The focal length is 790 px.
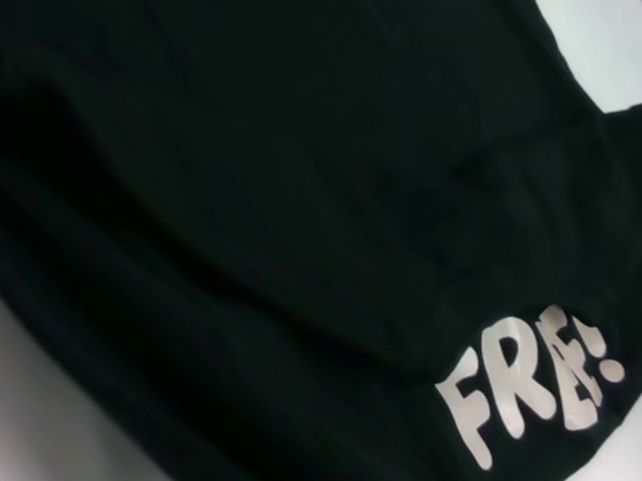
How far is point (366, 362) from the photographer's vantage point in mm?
302

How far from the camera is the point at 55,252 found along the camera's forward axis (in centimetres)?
22.0

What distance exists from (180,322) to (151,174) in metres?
0.05

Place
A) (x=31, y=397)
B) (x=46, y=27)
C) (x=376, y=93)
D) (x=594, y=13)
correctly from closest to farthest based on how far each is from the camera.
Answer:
(x=31, y=397) < (x=46, y=27) < (x=376, y=93) < (x=594, y=13)

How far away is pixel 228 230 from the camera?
10.84 inches

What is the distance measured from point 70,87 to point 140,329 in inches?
3.04

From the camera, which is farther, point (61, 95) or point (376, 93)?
point (376, 93)

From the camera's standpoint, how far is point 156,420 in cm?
22.4

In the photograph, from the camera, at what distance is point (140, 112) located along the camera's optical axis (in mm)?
266

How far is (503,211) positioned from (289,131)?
0.15 metres

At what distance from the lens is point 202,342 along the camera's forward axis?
234mm

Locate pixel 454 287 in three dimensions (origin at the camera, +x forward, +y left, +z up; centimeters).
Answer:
(36.4, -6.1, -2.1)

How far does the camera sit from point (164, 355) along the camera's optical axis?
0.23 meters

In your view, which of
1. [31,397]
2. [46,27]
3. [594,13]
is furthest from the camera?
[594,13]

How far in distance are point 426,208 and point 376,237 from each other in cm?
4.9

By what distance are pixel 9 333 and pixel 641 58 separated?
2.458ft

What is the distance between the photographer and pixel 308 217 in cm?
31.0

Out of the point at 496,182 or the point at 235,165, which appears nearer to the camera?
the point at 235,165

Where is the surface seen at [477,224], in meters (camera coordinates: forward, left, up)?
(0.400, -0.079, 0.008)

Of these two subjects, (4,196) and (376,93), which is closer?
(4,196)

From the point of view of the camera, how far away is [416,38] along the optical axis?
44.6cm

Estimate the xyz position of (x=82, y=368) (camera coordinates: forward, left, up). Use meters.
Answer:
(0.215, 0.065, -0.035)
